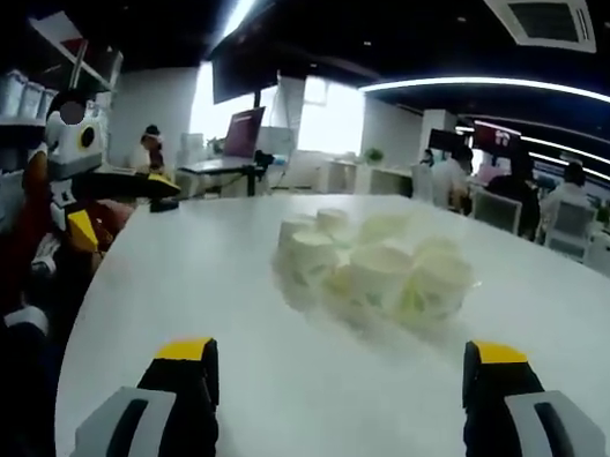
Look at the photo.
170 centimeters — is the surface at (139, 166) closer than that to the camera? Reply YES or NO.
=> NO
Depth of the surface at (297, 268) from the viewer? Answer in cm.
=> 28.3 centimeters
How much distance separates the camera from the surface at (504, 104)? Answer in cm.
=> 327.3 centimeters
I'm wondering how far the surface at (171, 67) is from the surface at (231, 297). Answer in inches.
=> 190.6 inches
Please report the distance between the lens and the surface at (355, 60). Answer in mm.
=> 3648 millimeters
